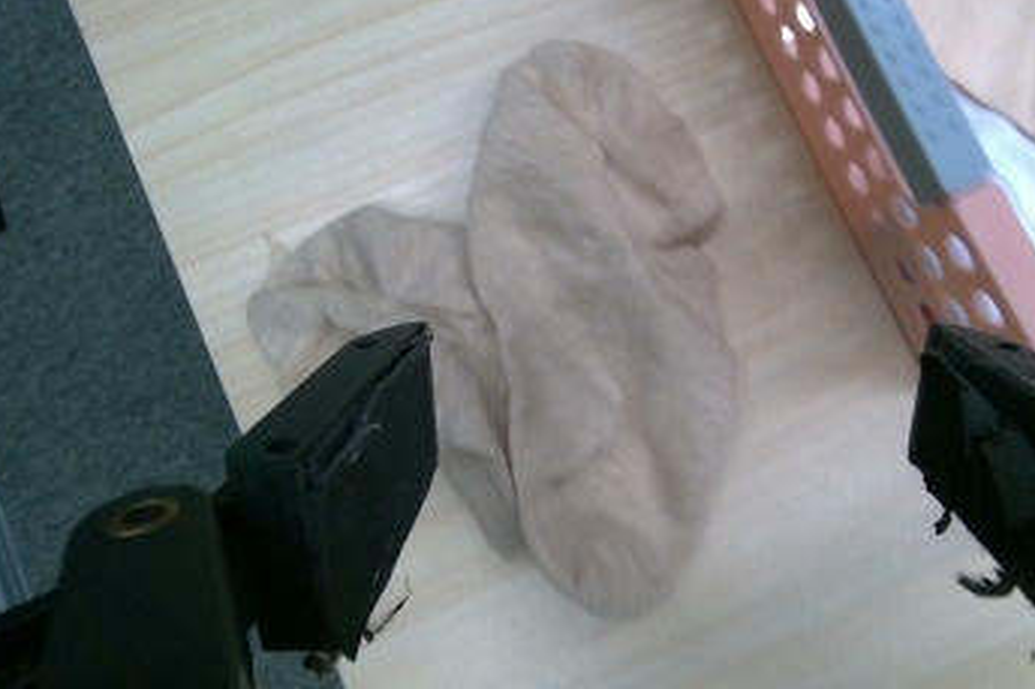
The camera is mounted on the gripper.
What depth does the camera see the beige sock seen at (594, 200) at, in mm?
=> 213 mm.
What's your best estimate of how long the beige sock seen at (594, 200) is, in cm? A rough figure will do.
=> 18 cm.
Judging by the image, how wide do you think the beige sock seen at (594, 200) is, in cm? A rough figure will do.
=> 7 cm.
